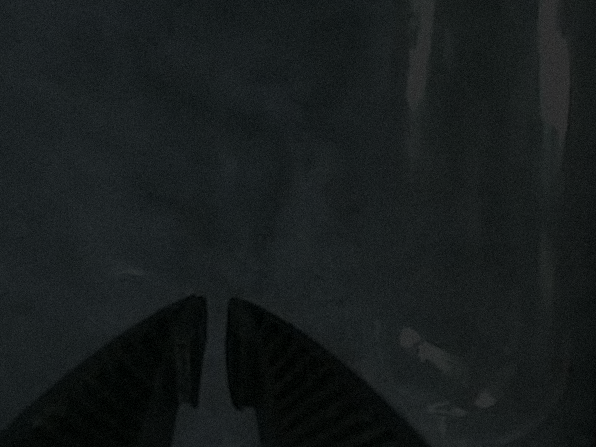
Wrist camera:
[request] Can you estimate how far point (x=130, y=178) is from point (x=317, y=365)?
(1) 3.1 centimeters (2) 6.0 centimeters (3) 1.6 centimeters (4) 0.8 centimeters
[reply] (2) 6.0 centimeters
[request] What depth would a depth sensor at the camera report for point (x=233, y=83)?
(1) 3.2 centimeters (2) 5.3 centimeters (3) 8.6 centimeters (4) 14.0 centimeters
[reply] (4) 14.0 centimeters
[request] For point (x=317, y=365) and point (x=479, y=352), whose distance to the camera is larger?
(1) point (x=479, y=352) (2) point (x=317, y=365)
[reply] (1) point (x=479, y=352)
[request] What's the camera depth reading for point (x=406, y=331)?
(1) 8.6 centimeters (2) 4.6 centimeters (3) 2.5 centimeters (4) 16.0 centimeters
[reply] (4) 16.0 centimeters
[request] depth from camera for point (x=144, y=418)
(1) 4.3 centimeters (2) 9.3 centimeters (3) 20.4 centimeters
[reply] (2) 9.3 centimeters
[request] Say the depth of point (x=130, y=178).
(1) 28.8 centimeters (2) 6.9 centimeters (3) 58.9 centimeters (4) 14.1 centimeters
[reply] (4) 14.1 centimeters
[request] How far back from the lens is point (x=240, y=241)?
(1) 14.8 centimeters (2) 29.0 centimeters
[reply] (1) 14.8 centimeters
